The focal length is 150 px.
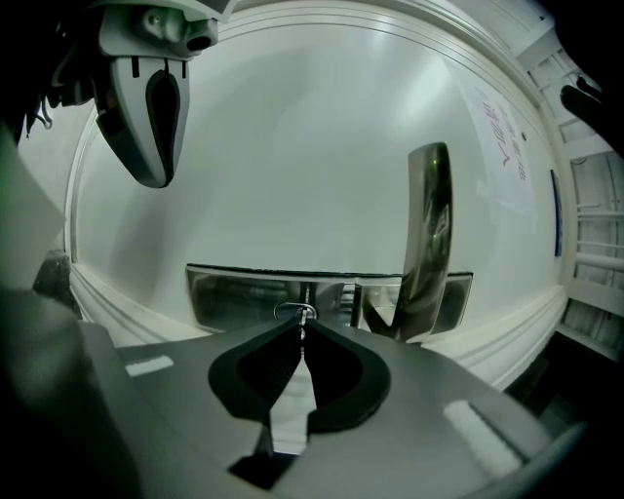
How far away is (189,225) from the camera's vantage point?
0.137m

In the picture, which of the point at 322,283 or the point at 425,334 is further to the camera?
the point at 322,283

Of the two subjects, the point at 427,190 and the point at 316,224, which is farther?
the point at 316,224

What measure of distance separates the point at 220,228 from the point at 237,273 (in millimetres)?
49

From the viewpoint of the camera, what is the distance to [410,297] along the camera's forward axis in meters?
0.085

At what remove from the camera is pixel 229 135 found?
0.125 meters

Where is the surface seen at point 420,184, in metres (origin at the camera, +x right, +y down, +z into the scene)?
(0.058, -0.032, 0.063)

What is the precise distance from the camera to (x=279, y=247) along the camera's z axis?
13.6cm

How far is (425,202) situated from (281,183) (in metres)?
0.115

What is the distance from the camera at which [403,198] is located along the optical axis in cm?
12.5

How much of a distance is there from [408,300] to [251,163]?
0.583 feet

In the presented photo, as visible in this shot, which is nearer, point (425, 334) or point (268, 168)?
point (425, 334)

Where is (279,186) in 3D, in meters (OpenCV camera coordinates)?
(-0.028, -0.056, 0.130)

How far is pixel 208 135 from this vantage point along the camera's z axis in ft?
0.408

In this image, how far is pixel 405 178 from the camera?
12.2 cm

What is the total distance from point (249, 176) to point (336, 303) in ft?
0.491

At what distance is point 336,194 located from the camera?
0.128 m
